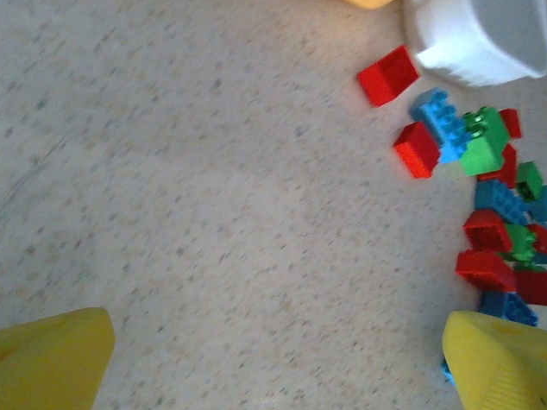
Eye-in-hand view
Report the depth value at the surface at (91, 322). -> approx. 3.3 inches
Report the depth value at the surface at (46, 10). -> approx. 6.4 inches
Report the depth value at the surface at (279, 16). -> approx. 9.5 inches
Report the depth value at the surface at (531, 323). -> approx. 13.0 inches
